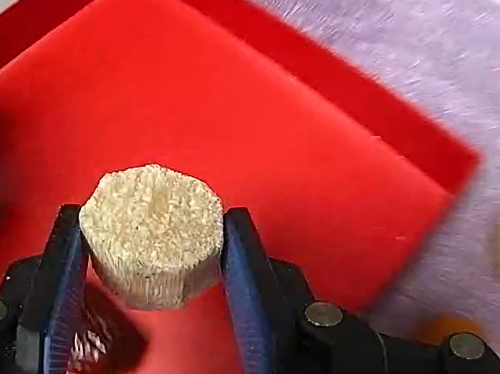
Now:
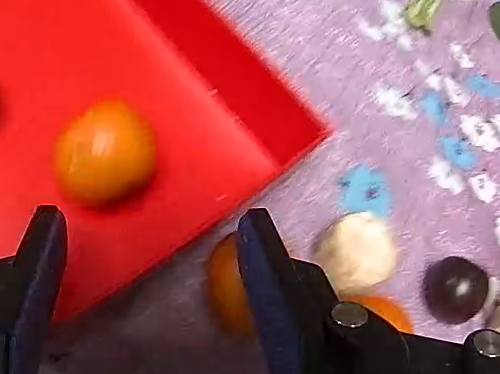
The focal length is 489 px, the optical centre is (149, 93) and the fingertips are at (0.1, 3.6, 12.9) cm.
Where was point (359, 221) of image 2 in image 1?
out of view
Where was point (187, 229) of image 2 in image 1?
[381, 279]
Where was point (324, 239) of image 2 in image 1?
[496, 237]
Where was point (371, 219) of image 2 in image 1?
out of view
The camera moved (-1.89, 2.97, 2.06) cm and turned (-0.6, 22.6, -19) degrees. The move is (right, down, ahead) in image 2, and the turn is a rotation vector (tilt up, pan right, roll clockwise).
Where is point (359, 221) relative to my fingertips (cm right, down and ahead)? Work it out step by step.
In image 1: out of view, so can't triangulate
Estimated depth ~ 15.8 cm
Right of the camera ~ 7.5 cm
Down from the camera ~ 4.5 cm
Offset = (right, down, depth) - fingertips = (7.5, 4.5, 15.8) - (0.1, 3.6, 12.9) = (7.4, 0.9, 2.9) cm
Between the fingers? no
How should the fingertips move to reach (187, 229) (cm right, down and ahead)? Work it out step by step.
In image 1: (381, 279)
Lens distortion: too large to triangulate
Estimated depth ~ 16.0 cm
Right of the camera ~ 1.3 cm
Down from the camera ~ 4.6 cm
Offset = (right, down, depth) - fingertips = (1.3, 4.6, 16.0) - (0.1, 3.6, 12.9) = (1.2, 1.0, 3.1) cm
Between the fingers? no
